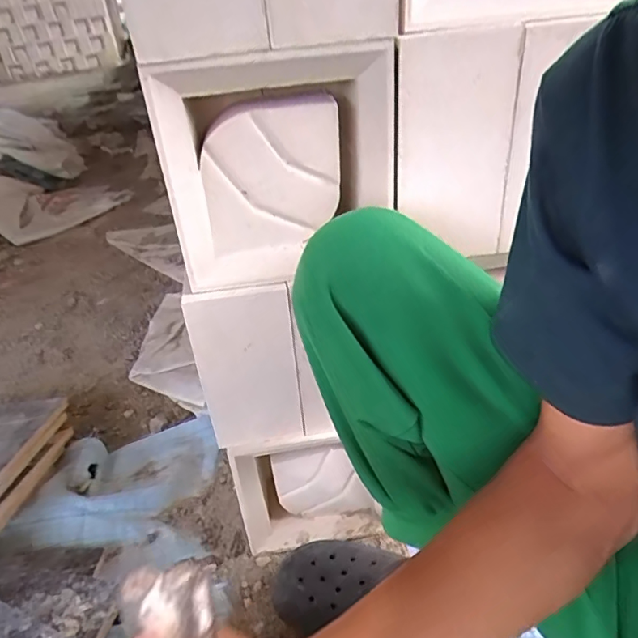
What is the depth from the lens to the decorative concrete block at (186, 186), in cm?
49.8
